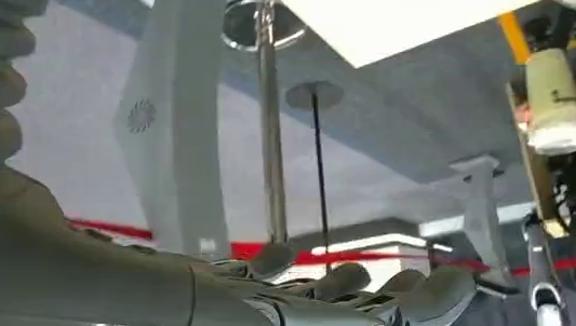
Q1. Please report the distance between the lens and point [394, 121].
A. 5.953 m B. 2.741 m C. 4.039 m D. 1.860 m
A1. B. 2.741 m

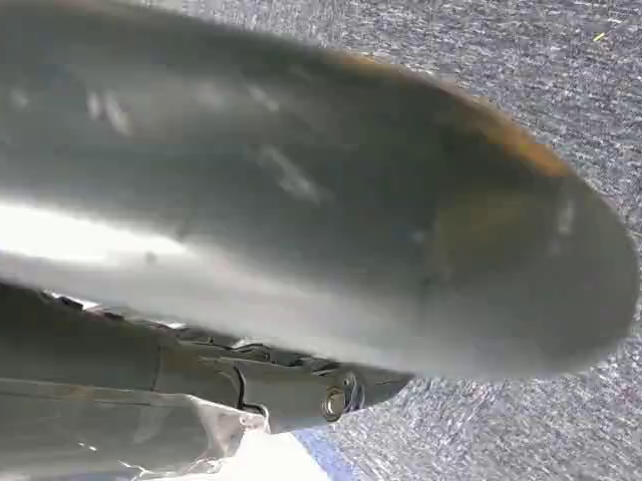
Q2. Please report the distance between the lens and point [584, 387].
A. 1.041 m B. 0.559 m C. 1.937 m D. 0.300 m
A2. B. 0.559 m

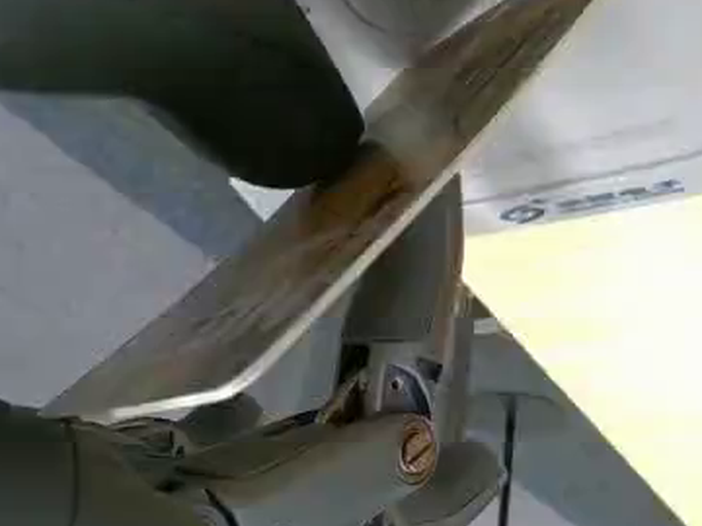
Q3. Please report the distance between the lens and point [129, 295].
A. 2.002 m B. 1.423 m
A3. A. 2.002 m

